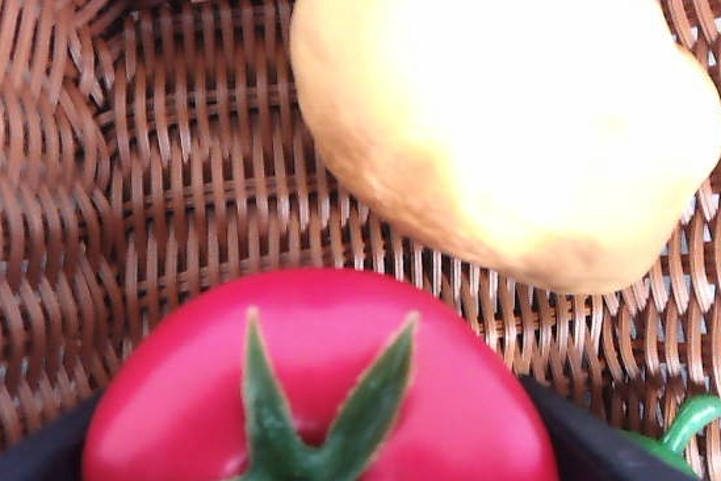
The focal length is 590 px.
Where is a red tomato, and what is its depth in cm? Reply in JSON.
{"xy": [326, 450], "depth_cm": 7.7}
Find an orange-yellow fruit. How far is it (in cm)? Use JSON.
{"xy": [511, 108], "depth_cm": 10.5}
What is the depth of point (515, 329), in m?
0.164
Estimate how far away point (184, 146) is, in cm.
15.8
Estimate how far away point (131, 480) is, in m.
0.081
